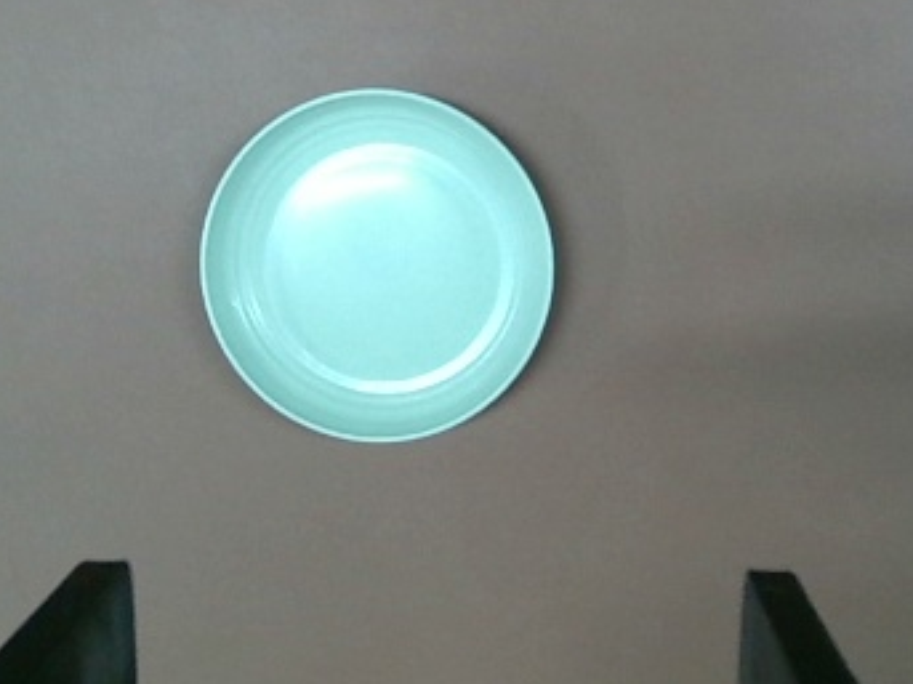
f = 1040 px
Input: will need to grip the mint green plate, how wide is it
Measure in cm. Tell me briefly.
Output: 19.9 centimetres
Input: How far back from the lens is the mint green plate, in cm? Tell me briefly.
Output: That's 59.7 centimetres.
